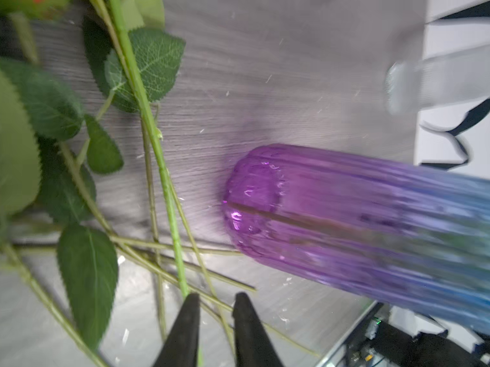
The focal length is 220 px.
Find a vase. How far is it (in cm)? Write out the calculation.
Position in the image: (333, 213)
Opposite edges: (363, 295), (393, 161)
Apparent size = √((393 − 363)² + (295 − 161)²) = 137 px
Real size ≈ 7.7 cm
Distance from the camera = focal length × real size ÷ apparent size = 220 × 7.7 ÷ 137 = 12.4 cm
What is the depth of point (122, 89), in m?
0.120
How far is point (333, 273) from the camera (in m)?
0.134
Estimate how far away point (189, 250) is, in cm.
18.9
